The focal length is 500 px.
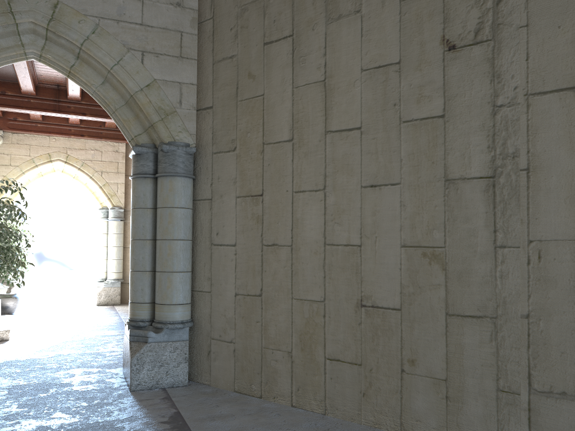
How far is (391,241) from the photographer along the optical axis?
2.74m

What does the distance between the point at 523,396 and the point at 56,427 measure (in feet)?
7.90

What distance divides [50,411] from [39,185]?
8.32 m

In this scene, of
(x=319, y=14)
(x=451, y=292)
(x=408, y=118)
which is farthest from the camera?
(x=319, y=14)

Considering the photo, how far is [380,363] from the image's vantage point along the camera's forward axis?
2760mm

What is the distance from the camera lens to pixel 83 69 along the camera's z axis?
353cm

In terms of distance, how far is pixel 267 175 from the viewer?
10.9 ft

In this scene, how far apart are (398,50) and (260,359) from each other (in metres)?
2.08

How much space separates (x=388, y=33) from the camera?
279 cm

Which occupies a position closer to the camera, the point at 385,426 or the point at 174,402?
the point at 385,426

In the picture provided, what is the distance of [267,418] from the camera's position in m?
2.90

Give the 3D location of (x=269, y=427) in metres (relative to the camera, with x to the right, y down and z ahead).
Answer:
(-0.10, 1.05, 2.75)

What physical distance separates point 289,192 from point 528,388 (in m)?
1.73

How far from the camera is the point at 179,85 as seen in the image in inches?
143

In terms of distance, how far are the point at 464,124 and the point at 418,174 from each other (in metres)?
0.34

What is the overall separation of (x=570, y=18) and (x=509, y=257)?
1.11 meters

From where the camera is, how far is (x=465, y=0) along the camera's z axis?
2523 mm

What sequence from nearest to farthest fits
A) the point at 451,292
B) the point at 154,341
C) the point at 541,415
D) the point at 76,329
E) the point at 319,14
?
the point at 541,415
the point at 451,292
the point at 319,14
the point at 154,341
the point at 76,329

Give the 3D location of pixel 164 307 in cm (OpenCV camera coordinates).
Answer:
(-88, 49, 355)

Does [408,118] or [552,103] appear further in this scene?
[408,118]

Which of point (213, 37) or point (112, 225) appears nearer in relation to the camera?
point (213, 37)

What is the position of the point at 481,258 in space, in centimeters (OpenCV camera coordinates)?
(95, 10, 244)

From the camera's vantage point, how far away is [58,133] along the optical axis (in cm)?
849
